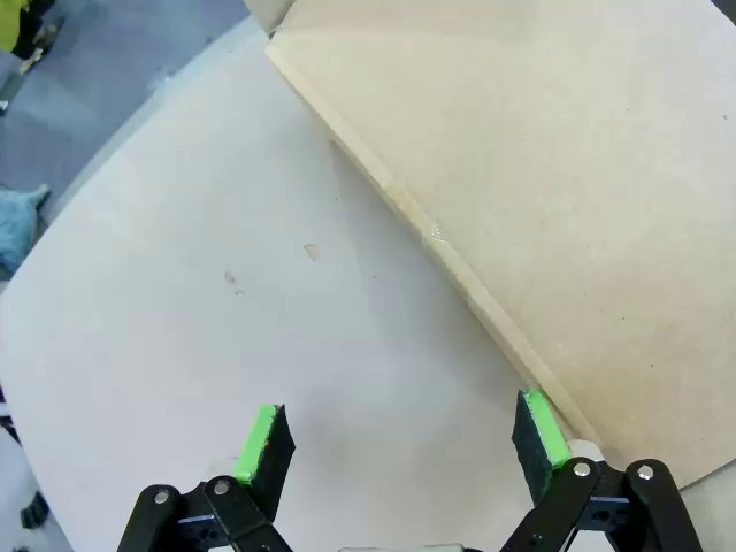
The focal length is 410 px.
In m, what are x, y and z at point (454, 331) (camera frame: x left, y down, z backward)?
(-0.045, 0.020, -0.234)

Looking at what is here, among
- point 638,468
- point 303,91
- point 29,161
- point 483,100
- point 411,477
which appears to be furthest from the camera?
point 29,161

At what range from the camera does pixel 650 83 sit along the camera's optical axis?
91mm

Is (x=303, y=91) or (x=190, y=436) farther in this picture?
(x=190, y=436)

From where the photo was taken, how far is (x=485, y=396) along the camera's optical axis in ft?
0.748

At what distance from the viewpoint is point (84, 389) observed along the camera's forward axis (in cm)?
28.0

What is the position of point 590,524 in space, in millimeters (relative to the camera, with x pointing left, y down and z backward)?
(-56, 60, -87)

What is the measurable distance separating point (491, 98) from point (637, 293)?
0.251ft

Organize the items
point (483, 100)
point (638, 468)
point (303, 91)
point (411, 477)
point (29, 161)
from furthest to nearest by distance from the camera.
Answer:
point (29, 161) > point (411, 477) > point (303, 91) > point (483, 100) > point (638, 468)

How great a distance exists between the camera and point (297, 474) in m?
0.243

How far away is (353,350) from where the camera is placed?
24.4cm

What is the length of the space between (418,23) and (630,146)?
8.3cm

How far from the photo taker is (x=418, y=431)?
233 mm

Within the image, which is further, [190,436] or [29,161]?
[29,161]

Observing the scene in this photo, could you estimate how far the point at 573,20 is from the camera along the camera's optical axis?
0.319 ft

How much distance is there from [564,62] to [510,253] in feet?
0.211

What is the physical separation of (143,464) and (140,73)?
1.535 m

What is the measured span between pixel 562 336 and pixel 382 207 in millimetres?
152

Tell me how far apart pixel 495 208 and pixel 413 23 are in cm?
7.3

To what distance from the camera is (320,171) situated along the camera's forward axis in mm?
259

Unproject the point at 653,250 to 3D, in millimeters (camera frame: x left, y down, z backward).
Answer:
(-83, -14, -104)

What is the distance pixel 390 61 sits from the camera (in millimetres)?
135

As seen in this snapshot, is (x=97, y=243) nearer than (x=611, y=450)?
No
